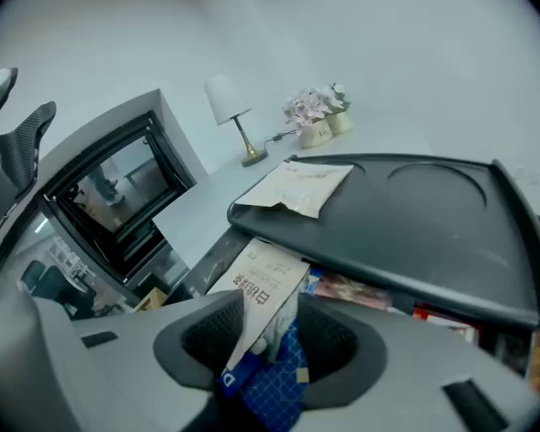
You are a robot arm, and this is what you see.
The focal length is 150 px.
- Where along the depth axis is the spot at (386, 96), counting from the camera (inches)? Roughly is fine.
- approximately 26 inches
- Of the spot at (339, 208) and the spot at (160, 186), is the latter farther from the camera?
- yes
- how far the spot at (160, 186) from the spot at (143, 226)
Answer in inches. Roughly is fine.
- approximately 18 inches
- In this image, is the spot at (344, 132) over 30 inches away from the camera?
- no
